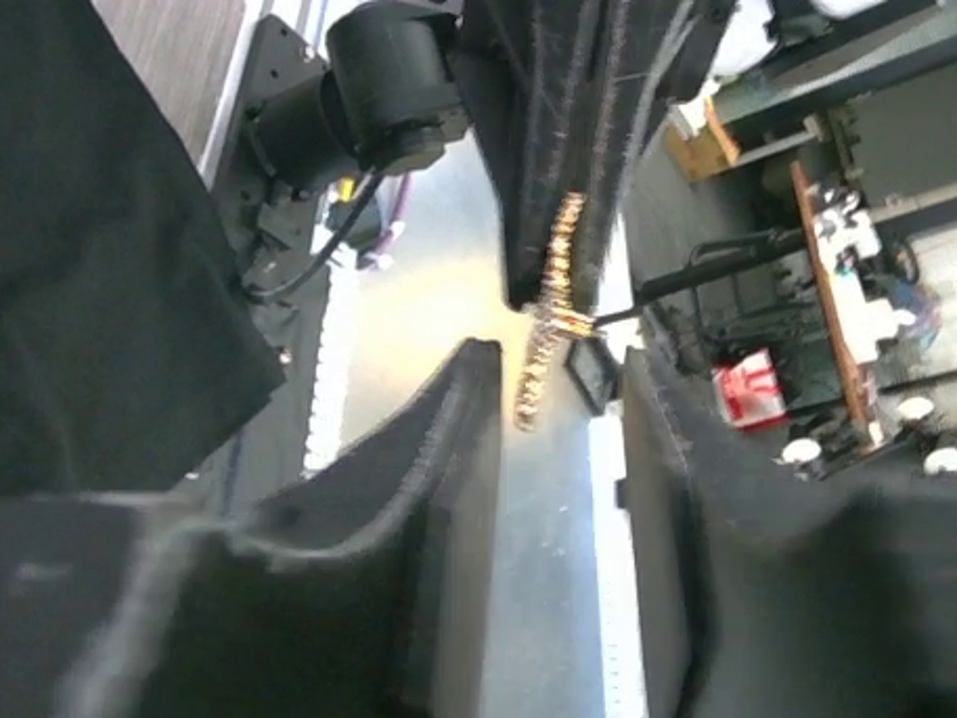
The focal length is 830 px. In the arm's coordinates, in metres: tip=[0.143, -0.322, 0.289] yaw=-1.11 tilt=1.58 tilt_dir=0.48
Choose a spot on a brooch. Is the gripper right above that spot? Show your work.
Brooch: at (555, 262)
Spot straight below the gripper: left of the picture
Gap right in the picture ≈ -0.014 m (measured in the arm's xy plane; from this camera angle, the point appears right of the landing spot)
Gap up in the picture ≈ 0.007 m
Picture right, in the arm's axes = (cos(yaw), sin(yaw)) = (cos(-1.11), sin(-1.11)) = (0.445, -0.896)
Picture up, in the arm's axes = (-sin(yaw), cos(yaw)) = (0.896, 0.445)
Move = gap right × picture right + gap up × picture up = -0.014 × (0.445, -0.896) + 0.007 × (0.896, 0.445) = (0.000, 0.016) m
Goal = tip + move = (0.143, -0.322) + (0.000, 0.016) = (0.143, -0.306) m
Length of the move = √(0.000² + 0.016²) = 0.016 m
Lined up (within 0.02 m)? 0.016 < 0.02, so yes
